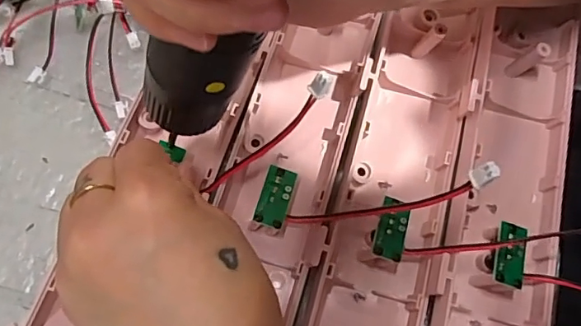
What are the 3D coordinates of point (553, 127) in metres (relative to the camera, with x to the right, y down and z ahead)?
(0.139, -0.019, 0.281)

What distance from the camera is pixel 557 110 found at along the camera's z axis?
0.927ft

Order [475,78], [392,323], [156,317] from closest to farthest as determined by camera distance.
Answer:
[156,317] < [392,323] < [475,78]

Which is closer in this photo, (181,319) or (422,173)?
(181,319)

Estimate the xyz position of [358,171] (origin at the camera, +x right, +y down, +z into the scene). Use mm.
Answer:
(34, 4, 262)

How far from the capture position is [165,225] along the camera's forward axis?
164 millimetres

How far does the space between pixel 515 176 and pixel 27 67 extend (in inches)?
10.65

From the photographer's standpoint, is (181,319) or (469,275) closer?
(181,319)

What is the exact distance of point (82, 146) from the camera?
10.54 inches

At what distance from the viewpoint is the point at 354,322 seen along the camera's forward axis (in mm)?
245

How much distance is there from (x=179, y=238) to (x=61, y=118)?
0.482 ft

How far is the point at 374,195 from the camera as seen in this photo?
0.268 m

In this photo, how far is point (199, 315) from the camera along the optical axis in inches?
6.47

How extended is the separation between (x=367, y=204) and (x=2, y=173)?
0.189m

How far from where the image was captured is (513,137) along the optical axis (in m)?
0.291

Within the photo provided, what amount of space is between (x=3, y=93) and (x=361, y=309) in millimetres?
220

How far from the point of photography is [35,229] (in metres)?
0.251

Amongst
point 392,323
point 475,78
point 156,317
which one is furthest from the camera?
point 475,78

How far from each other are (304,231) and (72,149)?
0.129 m

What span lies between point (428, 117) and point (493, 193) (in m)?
0.053

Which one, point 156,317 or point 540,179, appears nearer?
point 156,317

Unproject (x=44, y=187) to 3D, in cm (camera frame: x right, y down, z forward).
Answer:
(-12.6, 1.2, 25.9)

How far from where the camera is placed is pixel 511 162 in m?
0.285
